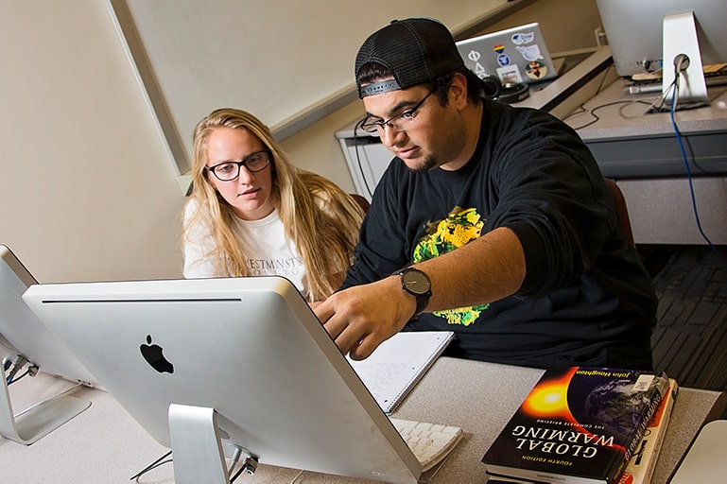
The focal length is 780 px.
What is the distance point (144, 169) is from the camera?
2.59m

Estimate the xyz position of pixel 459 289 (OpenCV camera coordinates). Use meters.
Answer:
(0.13, 0.07, 1.07)

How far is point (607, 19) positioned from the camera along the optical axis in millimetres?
2670

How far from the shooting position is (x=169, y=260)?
2658 mm

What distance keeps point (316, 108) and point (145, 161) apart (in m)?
0.82

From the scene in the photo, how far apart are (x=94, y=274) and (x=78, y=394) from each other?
2.38 feet

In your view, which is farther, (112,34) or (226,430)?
(112,34)

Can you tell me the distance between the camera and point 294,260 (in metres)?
2.13

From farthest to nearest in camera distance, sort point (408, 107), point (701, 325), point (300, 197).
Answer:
point (701, 325), point (300, 197), point (408, 107)

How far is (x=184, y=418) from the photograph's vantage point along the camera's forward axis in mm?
1062

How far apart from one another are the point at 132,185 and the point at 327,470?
1701 mm

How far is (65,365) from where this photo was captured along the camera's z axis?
1.63m

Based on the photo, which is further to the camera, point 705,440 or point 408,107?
point 408,107

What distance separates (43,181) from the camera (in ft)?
7.61

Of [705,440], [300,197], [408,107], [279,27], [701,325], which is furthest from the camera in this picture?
[279,27]

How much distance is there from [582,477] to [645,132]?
6.03ft

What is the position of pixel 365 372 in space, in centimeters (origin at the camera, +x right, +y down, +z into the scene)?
(0, 25, 148)

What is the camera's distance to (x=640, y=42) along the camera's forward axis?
2643 millimetres

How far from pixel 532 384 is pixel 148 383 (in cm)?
61

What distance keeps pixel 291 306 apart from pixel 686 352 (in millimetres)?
1918

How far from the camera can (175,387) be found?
1024 mm

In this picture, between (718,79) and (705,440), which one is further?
(718,79)

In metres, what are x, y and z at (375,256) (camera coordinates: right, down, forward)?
(0.03, 0.03, 1.77)
